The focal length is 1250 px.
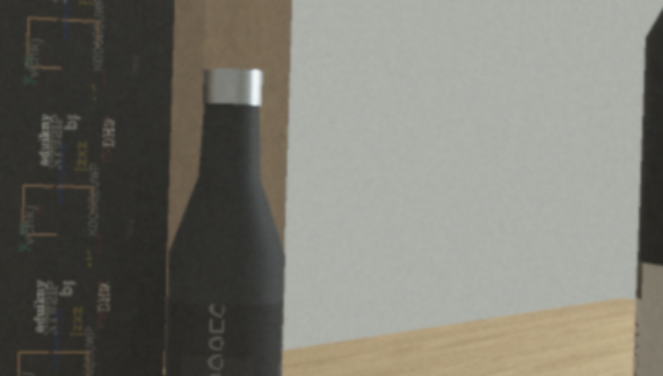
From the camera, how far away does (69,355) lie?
0.676 m

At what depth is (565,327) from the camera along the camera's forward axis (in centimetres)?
151.2

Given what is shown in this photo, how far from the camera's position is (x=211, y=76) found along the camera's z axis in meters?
0.626

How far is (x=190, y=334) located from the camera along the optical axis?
0.614 meters

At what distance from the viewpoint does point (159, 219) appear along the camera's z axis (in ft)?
2.253

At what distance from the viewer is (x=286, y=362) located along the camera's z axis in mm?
1172

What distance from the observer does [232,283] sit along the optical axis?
0.610 m

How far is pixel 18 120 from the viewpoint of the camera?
26.21 inches

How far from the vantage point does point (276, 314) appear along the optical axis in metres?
0.626
